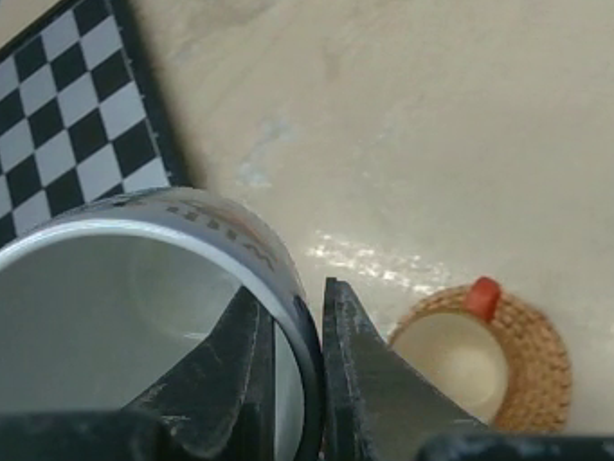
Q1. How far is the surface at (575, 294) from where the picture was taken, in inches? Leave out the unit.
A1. 15

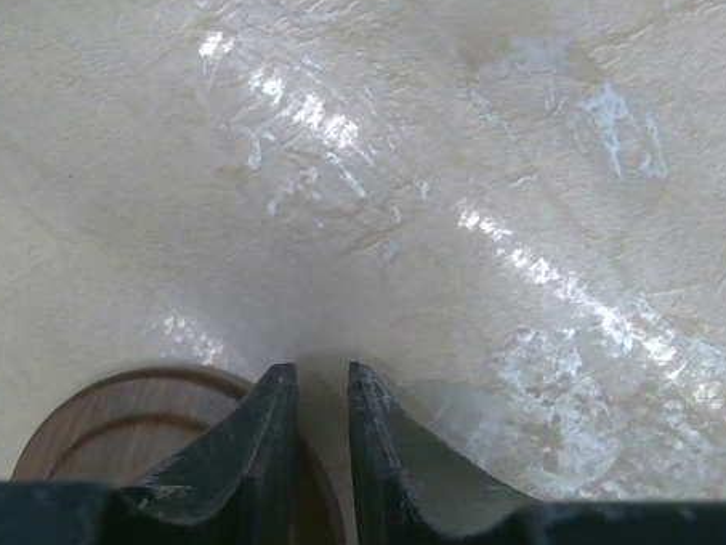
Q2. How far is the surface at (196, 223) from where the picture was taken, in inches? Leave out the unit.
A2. 6

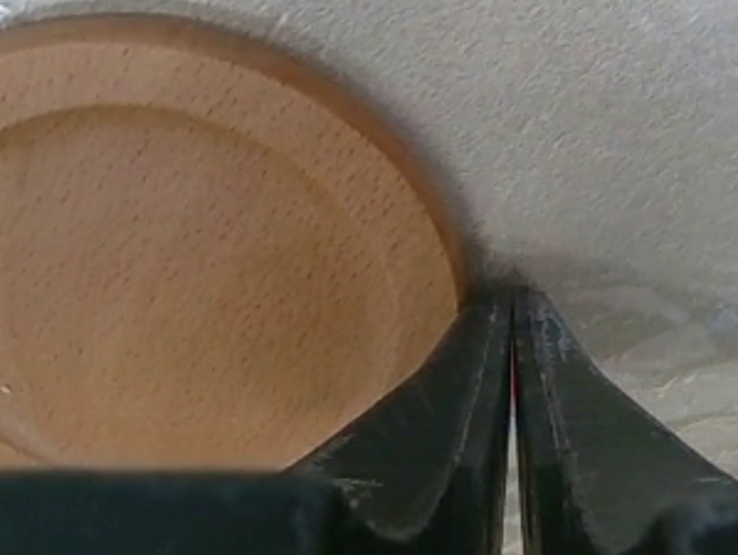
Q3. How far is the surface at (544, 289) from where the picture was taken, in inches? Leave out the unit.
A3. 6

